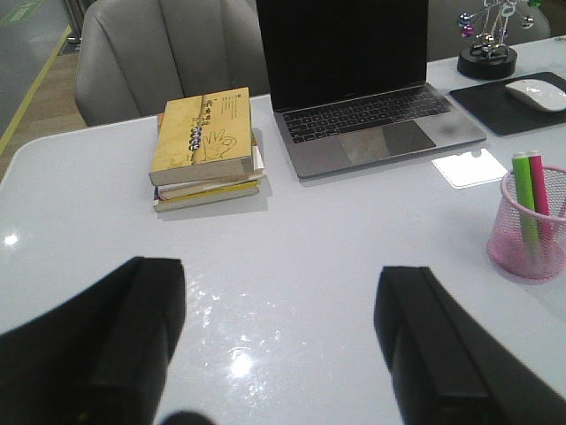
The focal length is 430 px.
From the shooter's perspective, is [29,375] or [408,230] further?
[408,230]

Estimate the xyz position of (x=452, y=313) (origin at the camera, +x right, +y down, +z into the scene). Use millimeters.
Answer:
(35, 25, 90)

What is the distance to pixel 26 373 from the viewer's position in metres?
0.066

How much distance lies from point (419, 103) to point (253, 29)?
0.458 m

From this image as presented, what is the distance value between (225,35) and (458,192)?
69.4 centimetres

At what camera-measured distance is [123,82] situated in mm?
1035

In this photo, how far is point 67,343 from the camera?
0.073m

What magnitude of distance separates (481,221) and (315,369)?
28.7cm

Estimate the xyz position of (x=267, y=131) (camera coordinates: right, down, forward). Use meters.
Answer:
(-0.029, -0.109, 0.774)

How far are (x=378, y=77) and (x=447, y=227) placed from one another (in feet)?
1.199

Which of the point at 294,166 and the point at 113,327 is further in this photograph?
the point at 294,166

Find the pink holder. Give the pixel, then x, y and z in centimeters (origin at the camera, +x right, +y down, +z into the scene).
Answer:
(531,233), at (24.7, 4.0, 43.5)

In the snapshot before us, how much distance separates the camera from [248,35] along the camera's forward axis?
102.3 centimetres

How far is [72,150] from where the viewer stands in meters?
0.786

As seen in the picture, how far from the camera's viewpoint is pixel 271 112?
2.694 ft

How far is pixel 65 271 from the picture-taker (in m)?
0.562

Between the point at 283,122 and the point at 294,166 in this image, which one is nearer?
the point at 294,166

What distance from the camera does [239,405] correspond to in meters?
0.408
